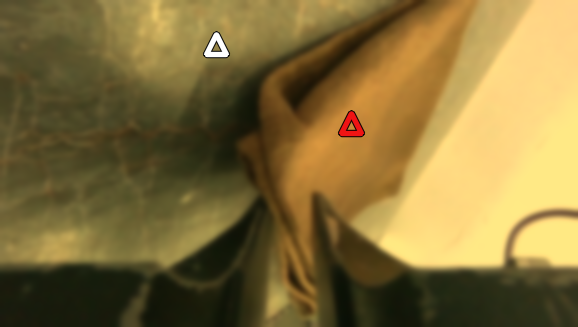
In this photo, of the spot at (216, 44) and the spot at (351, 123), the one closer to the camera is the spot at (216, 44).
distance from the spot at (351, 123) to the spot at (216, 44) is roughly 9.2 cm
